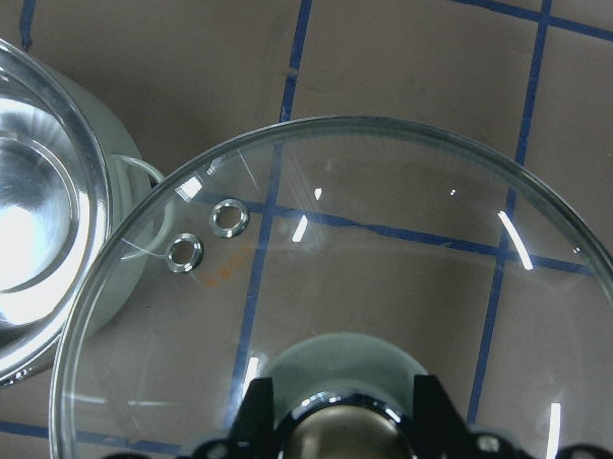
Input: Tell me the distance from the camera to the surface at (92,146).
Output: 30.5 cm
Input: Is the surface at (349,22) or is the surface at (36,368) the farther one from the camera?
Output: the surface at (349,22)
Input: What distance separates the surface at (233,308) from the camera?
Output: 41.5 cm
